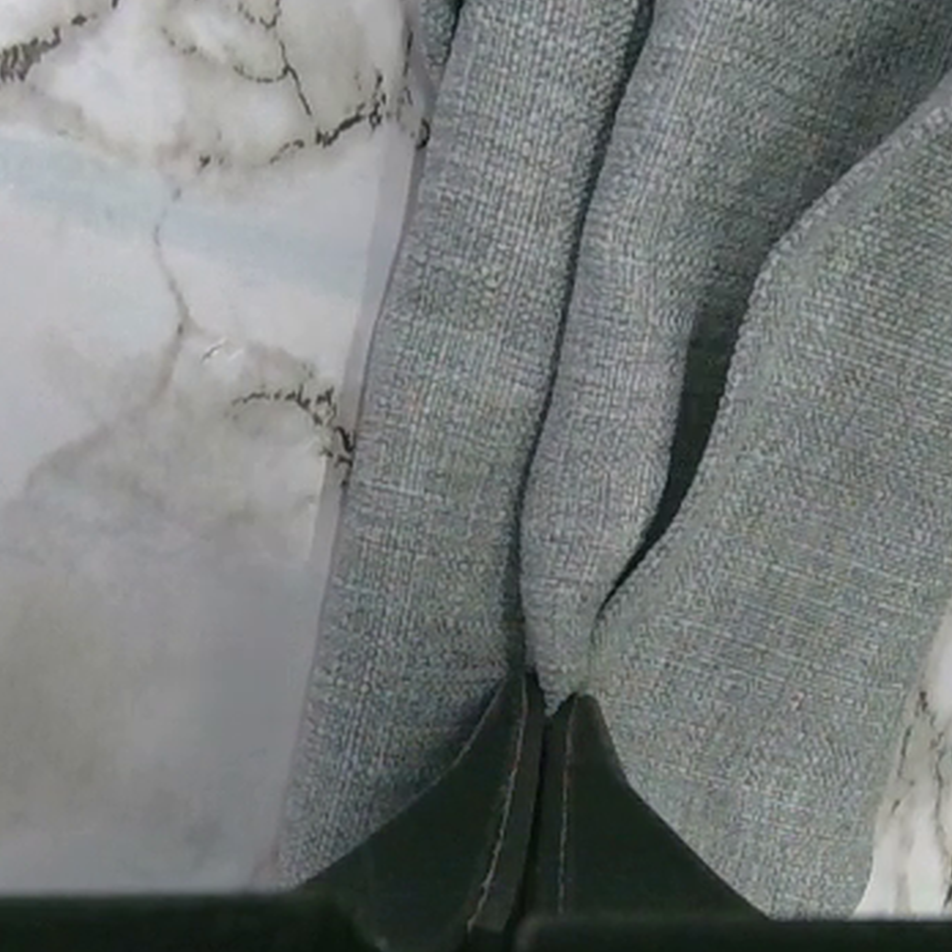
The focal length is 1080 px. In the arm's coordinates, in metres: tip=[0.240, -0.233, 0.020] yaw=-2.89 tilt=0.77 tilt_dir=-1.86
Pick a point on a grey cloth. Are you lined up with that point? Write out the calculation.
Grey cloth: pixel (852, 154)
Going straight down, the gripper lands at: (531, 702)
Offset right in the picture ≈ 0.039 m
Offset up in the picture ≈ 0.075 m
Picture right, in the arm's axes = (cos(yaw), sin(yaw)) = (cos(-2.89), sin(-2.89)) = (-0.969, -0.249)
Picture up, in the arm's axes = (-sin(yaw), cos(yaw)) = (0.249, -0.969)
Move = offset right × picture right + offset up × picture up = 0.039 × (-0.969, -0.249) + 0.075 × (0.249, -0.969) = (-0.019, -0.082) m
Target = tip + move = (0.240, -0.233) + (-0.019, -0.082) = (0.221, -0.315) m
Length of the move = √((-0.019)² + (-0.082)²) = 0.084 m
Lined up (within 0.02 m)? 0.084 ≥ 0.02, so no
